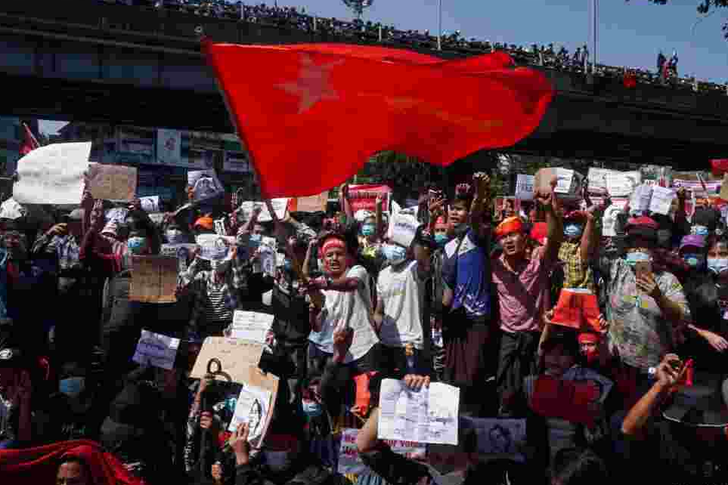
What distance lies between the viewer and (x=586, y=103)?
116 feet

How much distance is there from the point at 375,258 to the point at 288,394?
6.11 ft

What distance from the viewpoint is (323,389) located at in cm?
523

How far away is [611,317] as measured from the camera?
18.0 feet

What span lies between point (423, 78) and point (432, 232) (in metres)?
2.72

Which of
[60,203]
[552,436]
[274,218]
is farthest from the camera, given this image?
[60,203]

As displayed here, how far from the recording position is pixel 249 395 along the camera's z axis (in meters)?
4.83

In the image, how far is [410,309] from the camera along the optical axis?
584 cm

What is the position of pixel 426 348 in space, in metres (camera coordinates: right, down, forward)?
(0.46, 0.77, 5.92)

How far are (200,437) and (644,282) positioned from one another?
2865mm

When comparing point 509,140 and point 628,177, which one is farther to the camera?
point 628,177

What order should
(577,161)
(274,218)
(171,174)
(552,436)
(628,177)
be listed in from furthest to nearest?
1. (577,161)
2. (171,174)
3. (628,177)
4. (552,436)
5. (274,218)

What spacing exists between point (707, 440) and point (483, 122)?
2.13 meters

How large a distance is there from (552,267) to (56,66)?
77.0 feet

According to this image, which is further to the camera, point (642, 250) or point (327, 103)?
point (642, 250)

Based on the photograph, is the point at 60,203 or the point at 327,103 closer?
the point at 327,103

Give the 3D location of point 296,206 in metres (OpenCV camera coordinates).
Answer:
(-0.78, -0.42, 9.45)

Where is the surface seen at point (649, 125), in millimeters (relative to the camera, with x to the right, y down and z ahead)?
(13061, -5388, 37395)

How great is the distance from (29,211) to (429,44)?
2496 centimetres

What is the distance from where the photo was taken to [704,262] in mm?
6715

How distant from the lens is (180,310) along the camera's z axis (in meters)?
7.22

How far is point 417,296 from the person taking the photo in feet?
19.5

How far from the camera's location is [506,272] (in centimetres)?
553
